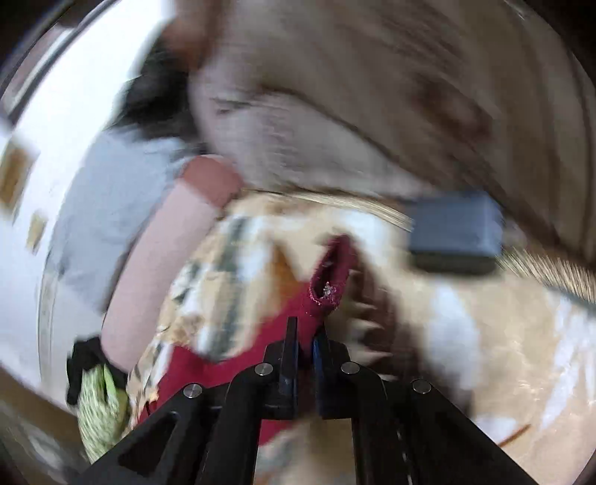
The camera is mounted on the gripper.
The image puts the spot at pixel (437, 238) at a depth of 11.9 cm.
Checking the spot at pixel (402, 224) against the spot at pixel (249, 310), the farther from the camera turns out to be the spot at pixel (249, 310).
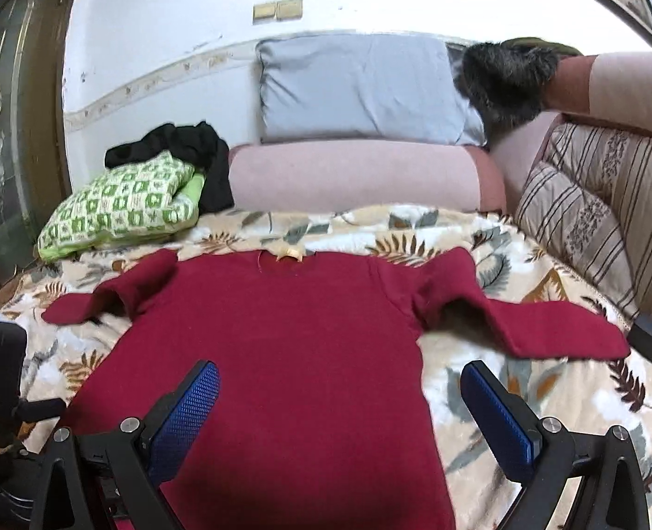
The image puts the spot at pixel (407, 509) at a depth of 12.9 cm.
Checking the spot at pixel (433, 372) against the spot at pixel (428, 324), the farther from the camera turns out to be the spot at pixel (428, 324).
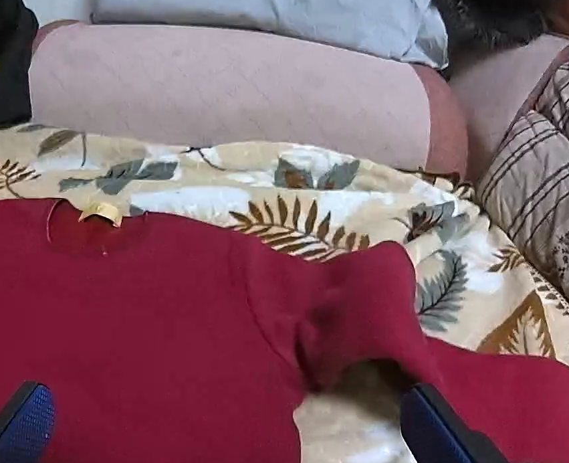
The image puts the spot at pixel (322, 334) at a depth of 26.2 cm.
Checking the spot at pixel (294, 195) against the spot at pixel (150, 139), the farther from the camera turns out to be the spot at pixel (150, 139).
